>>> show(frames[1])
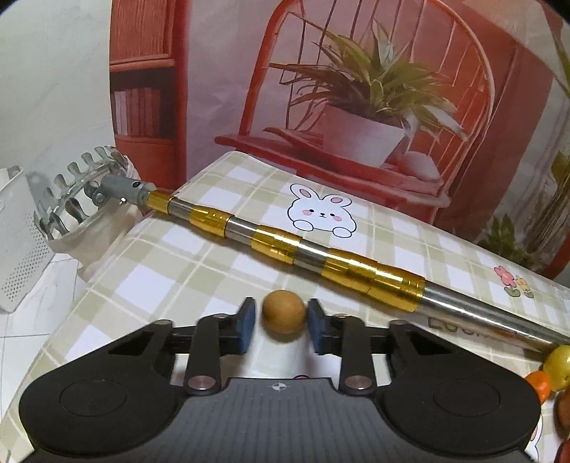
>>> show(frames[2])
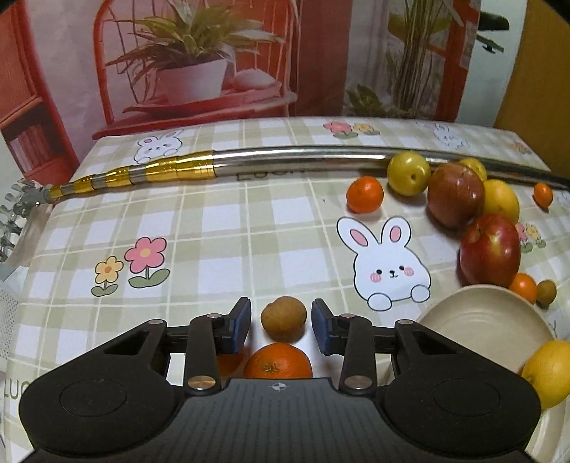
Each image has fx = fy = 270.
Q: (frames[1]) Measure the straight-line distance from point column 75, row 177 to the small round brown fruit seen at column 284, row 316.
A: A straight line from point column 75, row 177 to the small round brown fruit seen at column 284, row 316 would be 33.9 centimeters long.
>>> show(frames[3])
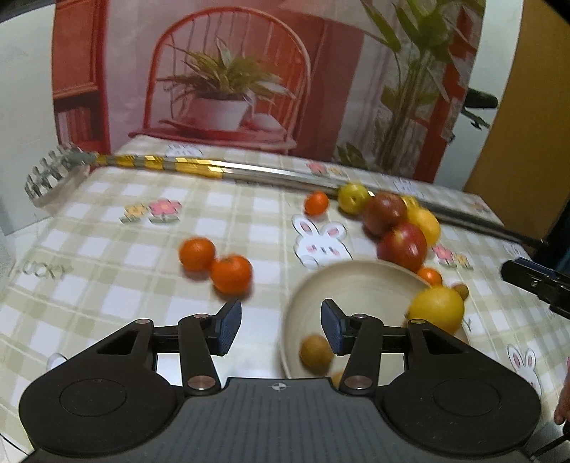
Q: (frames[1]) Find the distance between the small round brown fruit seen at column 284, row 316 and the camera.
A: The small round brown fruit seen at column 284, row 316 is at a depth of 15.0 centimeters.
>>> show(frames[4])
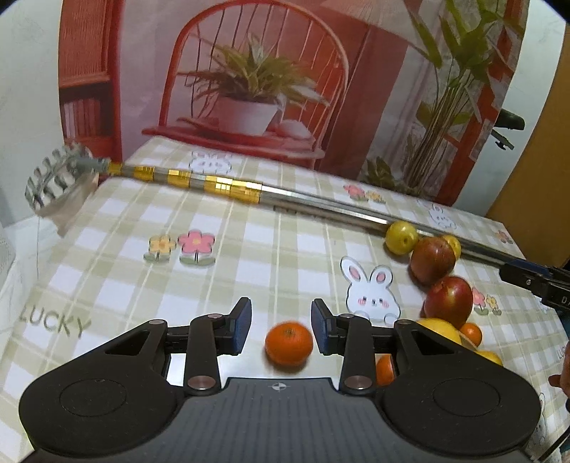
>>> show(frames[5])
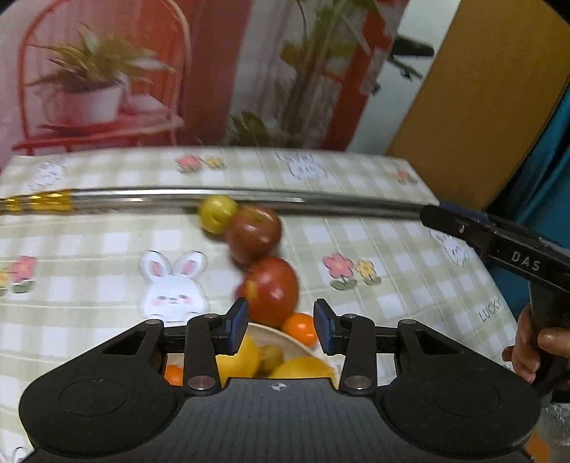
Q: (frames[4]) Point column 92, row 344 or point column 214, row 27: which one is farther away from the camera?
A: Between point column 92, row 344 and point column 214, row 27, the object deeper in the scene is point column 214, row 27.
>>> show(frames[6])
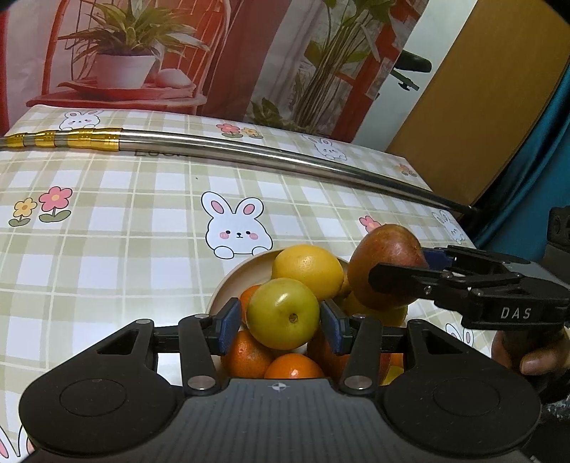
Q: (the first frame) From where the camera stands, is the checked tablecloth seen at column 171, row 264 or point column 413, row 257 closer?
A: Looking at the checked tablecloth seen at column 171, row 264 and point column 413, row 257, the camera sits closer to the checked tablecloth seen at column 171, row 264.
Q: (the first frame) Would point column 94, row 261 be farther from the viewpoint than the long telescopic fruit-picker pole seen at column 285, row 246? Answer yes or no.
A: Yes
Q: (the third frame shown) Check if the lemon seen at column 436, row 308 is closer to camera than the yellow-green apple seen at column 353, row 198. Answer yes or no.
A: Yes
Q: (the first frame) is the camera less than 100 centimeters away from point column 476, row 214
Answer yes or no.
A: Yes
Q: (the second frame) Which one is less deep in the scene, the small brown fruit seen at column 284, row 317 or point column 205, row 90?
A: In the comparison between the small brown fruit seen at column 284, row 317 and point column 205, row 90, the closer to the camera is the small brown fruit seen at column 284, row 317.
